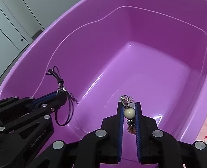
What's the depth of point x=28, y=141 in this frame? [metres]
0.090

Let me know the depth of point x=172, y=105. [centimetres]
26.3

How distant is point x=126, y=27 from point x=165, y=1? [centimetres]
14.0

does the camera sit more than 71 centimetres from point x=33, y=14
yes

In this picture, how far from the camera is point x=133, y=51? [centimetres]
36.0

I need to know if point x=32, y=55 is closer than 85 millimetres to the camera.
no

